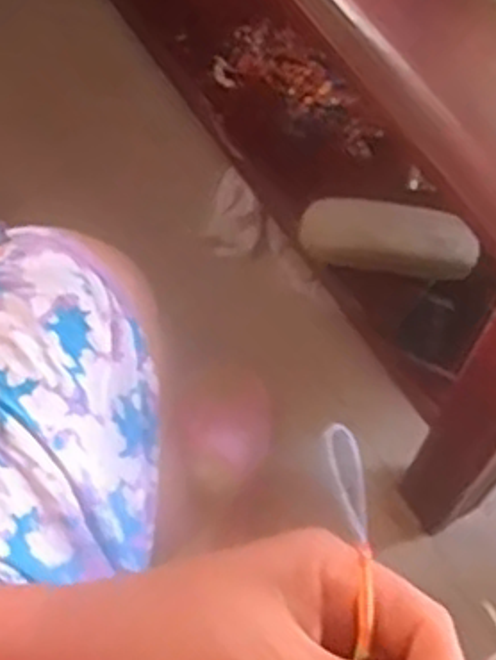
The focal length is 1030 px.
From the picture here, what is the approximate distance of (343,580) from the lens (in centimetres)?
30.8

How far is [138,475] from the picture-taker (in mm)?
548

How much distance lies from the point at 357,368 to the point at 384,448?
81 millimetres

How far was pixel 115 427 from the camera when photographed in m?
0.53

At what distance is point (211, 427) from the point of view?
0.98 m

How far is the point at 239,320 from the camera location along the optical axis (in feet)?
3.29

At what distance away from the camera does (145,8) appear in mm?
1067

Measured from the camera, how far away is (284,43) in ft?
3.40

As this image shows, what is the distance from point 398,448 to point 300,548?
691 mm

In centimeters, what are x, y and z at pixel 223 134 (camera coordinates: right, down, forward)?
(-2.3, -19.0, 100.1)

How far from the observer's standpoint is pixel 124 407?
53.8 centimetres

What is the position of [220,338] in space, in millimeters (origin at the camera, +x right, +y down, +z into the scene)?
(-27, 8, 999)

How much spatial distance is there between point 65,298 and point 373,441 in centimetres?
52.5

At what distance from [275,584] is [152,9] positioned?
34.48 inches

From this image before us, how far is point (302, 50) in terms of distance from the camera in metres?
1.03

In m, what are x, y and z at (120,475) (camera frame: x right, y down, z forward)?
(-0.067, 0.076, 0.539)
